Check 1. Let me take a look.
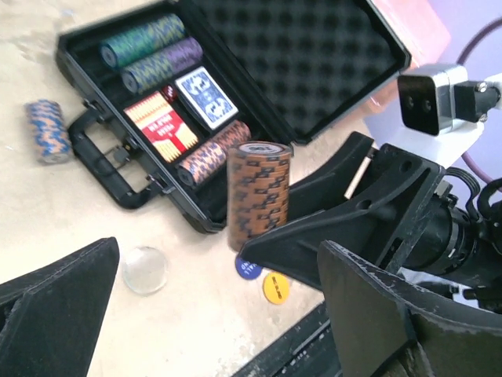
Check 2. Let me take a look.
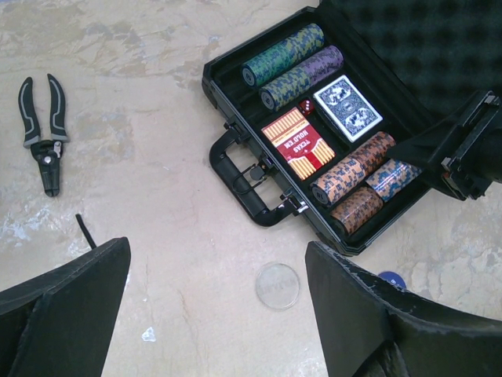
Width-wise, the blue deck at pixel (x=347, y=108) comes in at 9.2 centimetres.
